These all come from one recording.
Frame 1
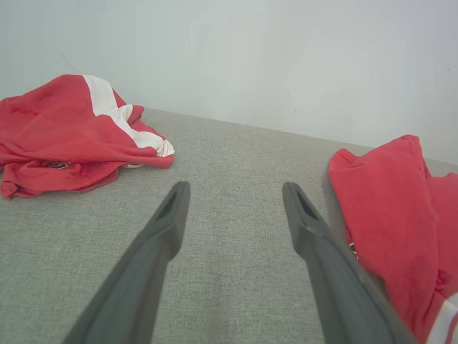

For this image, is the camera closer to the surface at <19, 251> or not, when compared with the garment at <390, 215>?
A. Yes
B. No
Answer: A
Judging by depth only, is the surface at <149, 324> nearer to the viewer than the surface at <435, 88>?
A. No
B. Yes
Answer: B
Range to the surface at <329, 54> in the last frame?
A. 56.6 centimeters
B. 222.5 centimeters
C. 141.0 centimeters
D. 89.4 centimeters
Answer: A
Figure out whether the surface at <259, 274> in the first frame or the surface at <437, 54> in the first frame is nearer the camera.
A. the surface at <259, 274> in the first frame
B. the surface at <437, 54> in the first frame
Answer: A
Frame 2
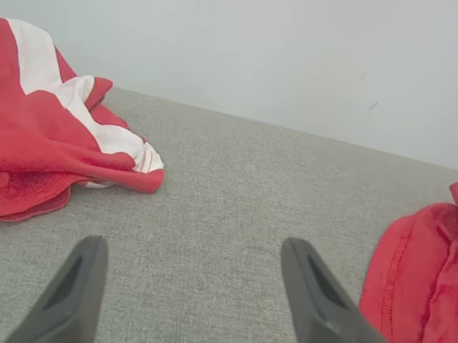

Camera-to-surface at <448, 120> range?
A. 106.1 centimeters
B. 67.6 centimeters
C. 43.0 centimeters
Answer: B
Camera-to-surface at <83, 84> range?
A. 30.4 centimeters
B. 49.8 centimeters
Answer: A
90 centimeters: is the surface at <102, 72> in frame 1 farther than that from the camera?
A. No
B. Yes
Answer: A
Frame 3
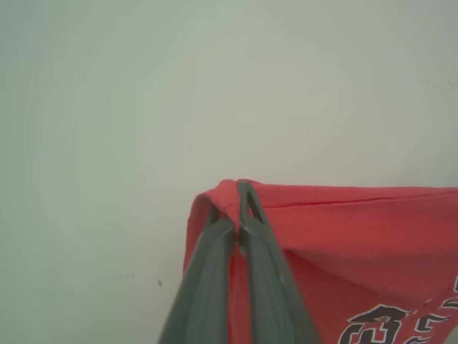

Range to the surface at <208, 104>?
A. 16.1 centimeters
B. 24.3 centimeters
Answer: B
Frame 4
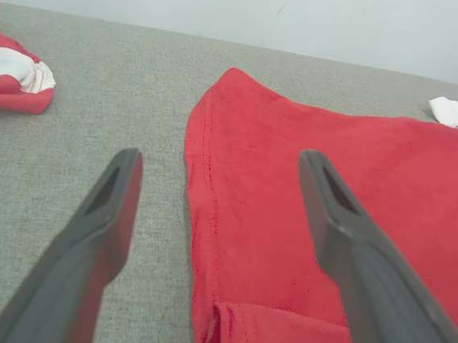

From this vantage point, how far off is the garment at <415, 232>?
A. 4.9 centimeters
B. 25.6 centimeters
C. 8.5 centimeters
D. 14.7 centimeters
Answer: B
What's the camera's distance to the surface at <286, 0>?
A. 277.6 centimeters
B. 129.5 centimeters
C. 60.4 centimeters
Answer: C
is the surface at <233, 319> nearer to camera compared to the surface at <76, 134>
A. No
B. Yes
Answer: B
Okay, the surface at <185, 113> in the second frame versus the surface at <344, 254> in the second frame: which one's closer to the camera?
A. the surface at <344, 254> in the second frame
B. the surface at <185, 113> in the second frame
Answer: A
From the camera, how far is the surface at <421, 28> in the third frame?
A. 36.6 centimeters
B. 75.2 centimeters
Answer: A
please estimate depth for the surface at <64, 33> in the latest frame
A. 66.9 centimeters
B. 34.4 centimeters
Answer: B
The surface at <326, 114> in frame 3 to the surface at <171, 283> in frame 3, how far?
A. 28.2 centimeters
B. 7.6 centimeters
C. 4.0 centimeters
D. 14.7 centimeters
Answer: A
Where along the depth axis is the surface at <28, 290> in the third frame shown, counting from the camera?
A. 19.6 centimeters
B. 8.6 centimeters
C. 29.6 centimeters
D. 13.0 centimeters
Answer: A
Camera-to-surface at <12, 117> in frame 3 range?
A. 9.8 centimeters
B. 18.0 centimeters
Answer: B
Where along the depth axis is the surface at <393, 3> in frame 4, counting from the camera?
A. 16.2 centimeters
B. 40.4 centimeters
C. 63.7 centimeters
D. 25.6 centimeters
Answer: C
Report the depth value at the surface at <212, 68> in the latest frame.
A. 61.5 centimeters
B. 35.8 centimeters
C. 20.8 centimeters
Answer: B
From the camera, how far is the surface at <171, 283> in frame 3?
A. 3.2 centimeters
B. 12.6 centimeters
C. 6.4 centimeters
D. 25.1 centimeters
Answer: D
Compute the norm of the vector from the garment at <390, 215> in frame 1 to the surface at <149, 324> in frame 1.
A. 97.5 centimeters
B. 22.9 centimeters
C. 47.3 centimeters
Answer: B
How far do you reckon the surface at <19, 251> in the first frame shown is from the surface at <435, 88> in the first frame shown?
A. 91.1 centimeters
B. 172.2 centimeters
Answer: A
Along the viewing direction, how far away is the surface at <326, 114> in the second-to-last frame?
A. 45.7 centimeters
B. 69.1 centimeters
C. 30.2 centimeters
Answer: C
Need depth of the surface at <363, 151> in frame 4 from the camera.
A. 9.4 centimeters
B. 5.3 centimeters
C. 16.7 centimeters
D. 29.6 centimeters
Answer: D
